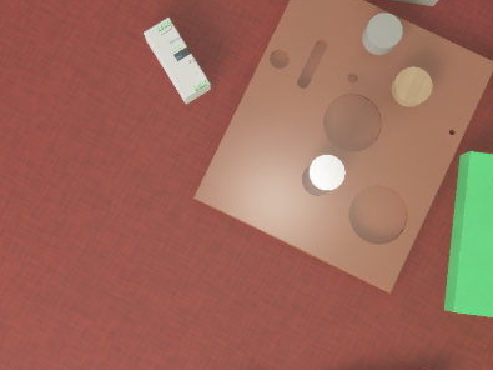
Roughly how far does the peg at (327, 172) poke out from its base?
about 2 in
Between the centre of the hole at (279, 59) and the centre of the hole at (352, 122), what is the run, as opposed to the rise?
about 3 in
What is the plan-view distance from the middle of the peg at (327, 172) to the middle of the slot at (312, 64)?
about 4 in
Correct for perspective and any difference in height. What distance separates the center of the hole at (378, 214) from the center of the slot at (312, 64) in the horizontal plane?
about 5 in
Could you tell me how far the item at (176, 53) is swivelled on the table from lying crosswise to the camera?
about 58 deg
